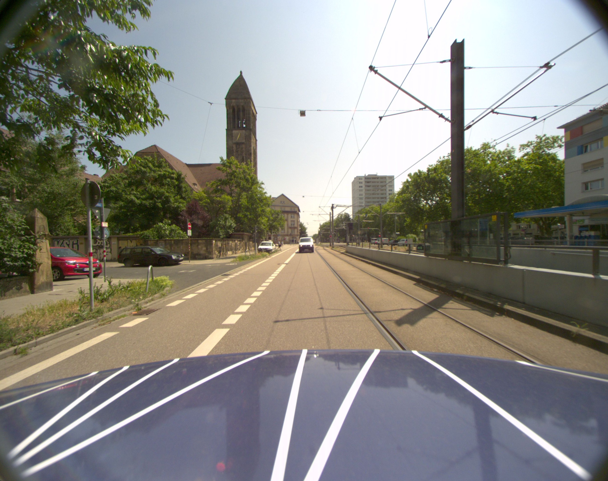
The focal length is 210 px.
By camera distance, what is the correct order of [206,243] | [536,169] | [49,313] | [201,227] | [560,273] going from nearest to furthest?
[49,313], [560,273], [206,243], [201,227], [536,169]

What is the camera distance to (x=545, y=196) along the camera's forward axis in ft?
141

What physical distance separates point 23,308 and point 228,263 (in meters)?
11.4

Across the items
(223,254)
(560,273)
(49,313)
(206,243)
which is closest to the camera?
(49,313)

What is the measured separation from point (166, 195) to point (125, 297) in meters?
20.1

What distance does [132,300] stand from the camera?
20.3ft

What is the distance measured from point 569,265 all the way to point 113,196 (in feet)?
117

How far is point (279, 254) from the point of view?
84.9 ft

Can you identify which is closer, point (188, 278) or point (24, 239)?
point (24, 239)

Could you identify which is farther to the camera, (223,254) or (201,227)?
(201,227)

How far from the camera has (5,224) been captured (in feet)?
20.7

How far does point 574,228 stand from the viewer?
32952mm

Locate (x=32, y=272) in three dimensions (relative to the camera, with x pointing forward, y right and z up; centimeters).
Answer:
(658, -841, -90)

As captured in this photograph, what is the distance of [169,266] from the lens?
16.1 m

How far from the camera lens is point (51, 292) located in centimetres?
708

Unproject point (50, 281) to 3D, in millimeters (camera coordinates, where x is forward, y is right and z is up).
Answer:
(7024, -8379, -1253)

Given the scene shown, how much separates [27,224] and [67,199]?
78.0ft

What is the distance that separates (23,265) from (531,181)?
59821 millimetres

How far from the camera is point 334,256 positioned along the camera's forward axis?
66.2 ft

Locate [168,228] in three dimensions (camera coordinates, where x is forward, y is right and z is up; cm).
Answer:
(1957, -1254, 133)

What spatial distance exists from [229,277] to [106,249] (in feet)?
57.0

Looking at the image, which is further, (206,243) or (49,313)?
(206,243)

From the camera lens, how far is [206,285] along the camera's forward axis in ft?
28.3
